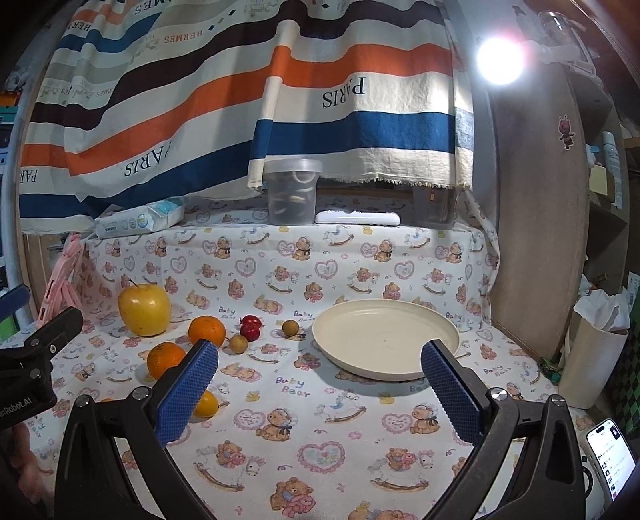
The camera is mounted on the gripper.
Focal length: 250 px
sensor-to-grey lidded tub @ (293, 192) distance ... 37.3cm
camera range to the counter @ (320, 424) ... 18.5cm
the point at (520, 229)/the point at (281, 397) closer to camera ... The point at (281, 397)
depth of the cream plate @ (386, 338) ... 31.6cm
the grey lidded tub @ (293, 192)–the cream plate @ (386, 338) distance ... 26.0cm
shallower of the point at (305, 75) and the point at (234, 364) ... The point at (234, 364)
